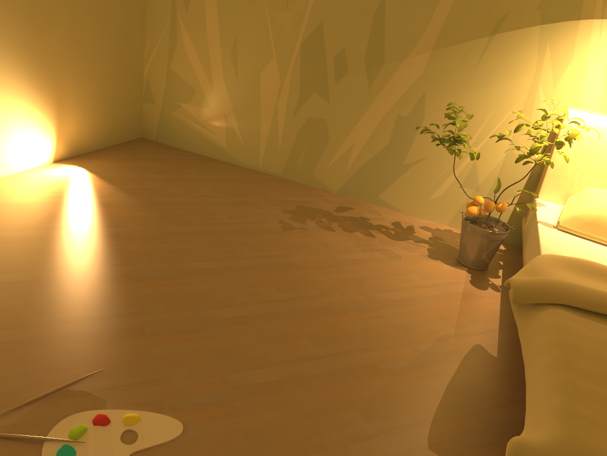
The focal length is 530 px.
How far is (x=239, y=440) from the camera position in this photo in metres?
1.55

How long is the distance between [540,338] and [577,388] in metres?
0.27

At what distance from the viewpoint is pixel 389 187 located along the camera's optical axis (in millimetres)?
3498

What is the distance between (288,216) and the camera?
314cm

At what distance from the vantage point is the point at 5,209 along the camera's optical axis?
2632mm

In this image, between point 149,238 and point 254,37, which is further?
point 254,37

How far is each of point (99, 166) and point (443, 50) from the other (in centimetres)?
225

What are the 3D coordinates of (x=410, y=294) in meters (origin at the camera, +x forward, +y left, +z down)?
(2.53, -0.51, 0.32)

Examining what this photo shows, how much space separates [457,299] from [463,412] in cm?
81

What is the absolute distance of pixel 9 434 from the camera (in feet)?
4.68

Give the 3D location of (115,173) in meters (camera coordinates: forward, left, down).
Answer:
(3.32, 1.18, -0.35)

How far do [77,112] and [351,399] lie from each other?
2.62 m

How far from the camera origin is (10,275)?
212 centimetres

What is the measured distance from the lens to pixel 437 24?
3.07 m

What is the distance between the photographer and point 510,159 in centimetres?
317

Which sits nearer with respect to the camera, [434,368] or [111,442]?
[111,442]

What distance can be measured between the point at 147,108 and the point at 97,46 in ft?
2.20

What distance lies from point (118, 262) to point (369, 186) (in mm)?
1797

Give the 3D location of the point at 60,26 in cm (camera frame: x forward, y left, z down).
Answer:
(305, 141, -117)

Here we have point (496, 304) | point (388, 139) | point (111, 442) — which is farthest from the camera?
point (388, 139)

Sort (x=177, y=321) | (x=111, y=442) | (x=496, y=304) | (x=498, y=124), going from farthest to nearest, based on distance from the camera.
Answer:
(x=498, y=124) → (x=496, y=304) → (x=177, y=321) → (x=111, y=442)

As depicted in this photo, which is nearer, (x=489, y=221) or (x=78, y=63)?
(x=489, y=221)

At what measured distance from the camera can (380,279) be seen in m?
2.61
